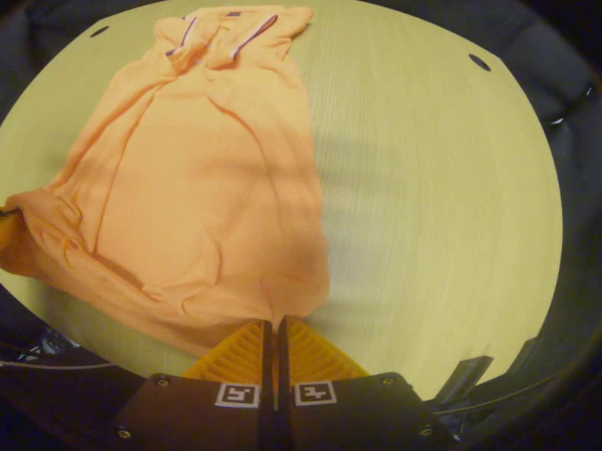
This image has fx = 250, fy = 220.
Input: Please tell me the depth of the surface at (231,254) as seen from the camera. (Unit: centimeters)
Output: around 16.7 centimeters
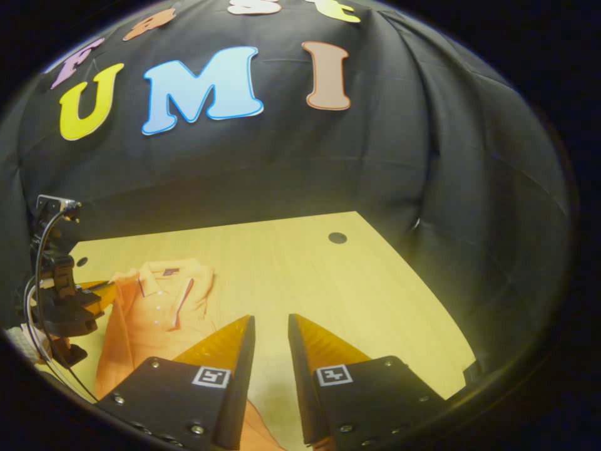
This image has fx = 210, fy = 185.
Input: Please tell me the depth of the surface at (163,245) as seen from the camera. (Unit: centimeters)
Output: around 48.9 centimeters
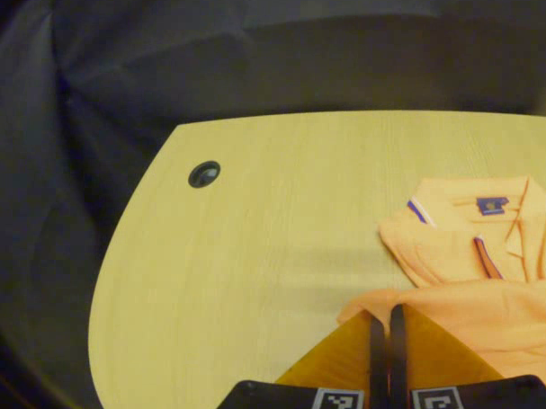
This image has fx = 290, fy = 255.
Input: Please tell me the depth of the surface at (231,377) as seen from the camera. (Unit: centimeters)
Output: around 25.4 centimeters
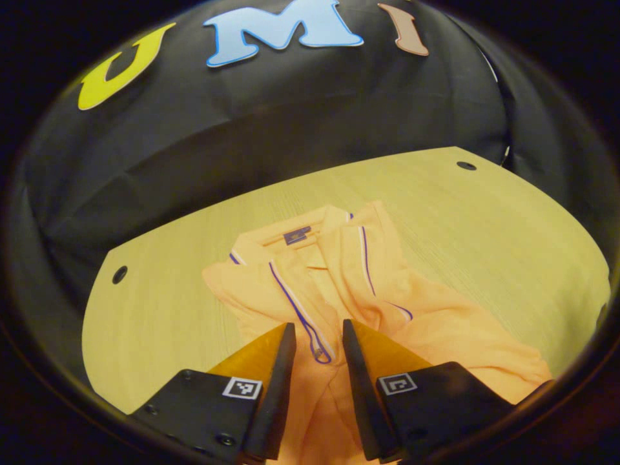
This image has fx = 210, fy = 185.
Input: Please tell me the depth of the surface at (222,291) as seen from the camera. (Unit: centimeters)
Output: around 21.9 centimeters
